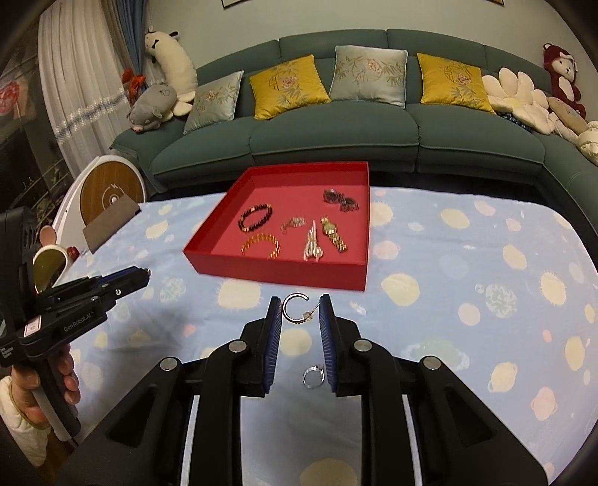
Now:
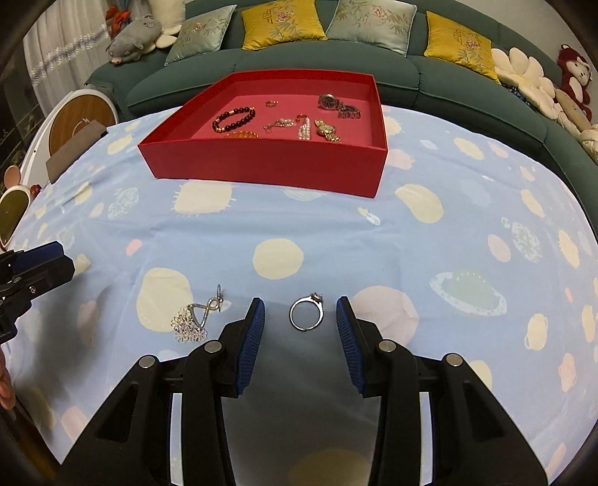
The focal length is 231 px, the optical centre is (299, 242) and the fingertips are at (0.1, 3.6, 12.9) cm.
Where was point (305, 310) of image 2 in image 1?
[312, 376]
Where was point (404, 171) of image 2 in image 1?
[391, 261]
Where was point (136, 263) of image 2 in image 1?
[193, 343]
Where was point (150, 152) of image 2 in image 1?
[193, 257]
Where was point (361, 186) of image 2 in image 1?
[353, 285]
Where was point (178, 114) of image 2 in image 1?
[211, 218]
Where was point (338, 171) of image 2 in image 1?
[335, 278]
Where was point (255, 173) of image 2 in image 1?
[276, 277]
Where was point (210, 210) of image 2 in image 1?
[246, 306]
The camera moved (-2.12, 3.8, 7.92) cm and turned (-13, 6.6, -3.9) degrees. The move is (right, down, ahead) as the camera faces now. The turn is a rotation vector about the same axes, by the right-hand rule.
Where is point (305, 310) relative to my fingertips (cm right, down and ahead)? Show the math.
In image 1: (312, 376)
Lens distortion: noticeable, but triangulation still works here
With the camera's turn undone = (312, 376) rotated by (13, -6.6, 3.9) degrees = (279, 313)
Shift in x = 279 − 305 = -26 px
Pixels from centre = 279 − 299 = -20 px
Depth = (focal length × move right − pixels from centre × move ahead) ÷ shift = (231 × (-2.12) − (-20) × 7.92) ÷ (-26) = (-489.72 − (-158.4)) ÷ (-26) = -331.32 ÷ (-26) = 12.7 cm
Right of the camera = (x − centre x) × depth ÷ focal length = (305 − 299) × 12.7 ÷ 231 = 0.3 cm
Down from the camera = (y − centre y) × depth ÷ focal length = (310 − 242) × 12.7 ÷ 231 = 3.7 cm
Offset = (right, down, depth) − fingertips = (0.3, 3.7, 12.7) − (0.1, 3.6, 12.9) = (0.2, 0.1, -0.2) cm
Between the fingers? yes
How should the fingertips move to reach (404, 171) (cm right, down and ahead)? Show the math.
In image 1: (391, 261)
Lens distortion: too large to triangulate
Estimated depth ≈ 20.4 cm
Right of the camera ≈ 10.5 cm
Down from the camera ≈ -7.1 cm
Offset = (right, down, depth) − fingertips = (10.5, -7.1, 20.4) − (0.1, 3.6, 12.9) = (10.4, -10.7, 7.5) cm
Between the fingers? no
